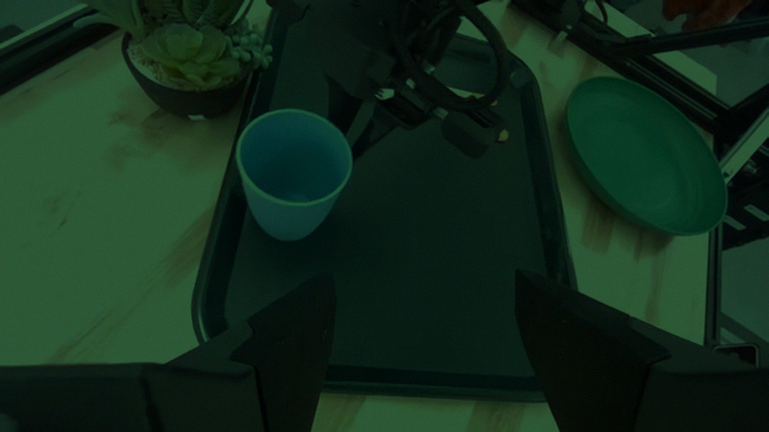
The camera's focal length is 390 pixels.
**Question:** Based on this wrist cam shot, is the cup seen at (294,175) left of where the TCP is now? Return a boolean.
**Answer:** true

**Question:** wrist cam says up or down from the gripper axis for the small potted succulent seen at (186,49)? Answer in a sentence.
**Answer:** In the camera picture, the vertical way to aim at the small potted succulent seen at (186,49) is up.

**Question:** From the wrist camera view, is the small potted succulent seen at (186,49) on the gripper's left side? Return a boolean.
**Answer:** true

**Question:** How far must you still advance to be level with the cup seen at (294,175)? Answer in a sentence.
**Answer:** The forward offset of the cup seen at (294,175) from the gripper's fingertips along the gripper's pointing direction is 233 millimeters.

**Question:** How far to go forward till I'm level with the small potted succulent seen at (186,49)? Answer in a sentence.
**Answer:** Counting only the direction the gripper points, the small potted succulent seen at (186,49) is ahead of the jaw tips by 252 millimeters.

